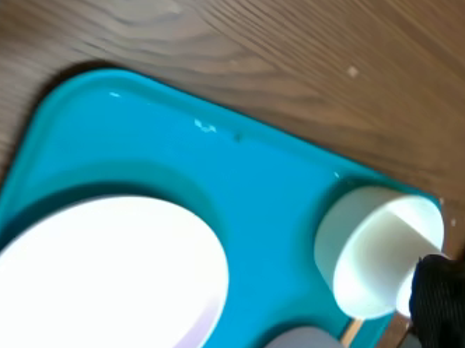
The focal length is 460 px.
1. hand lined up w/ the teal tray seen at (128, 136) to within 2 in? Answer in JSON.
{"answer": false}
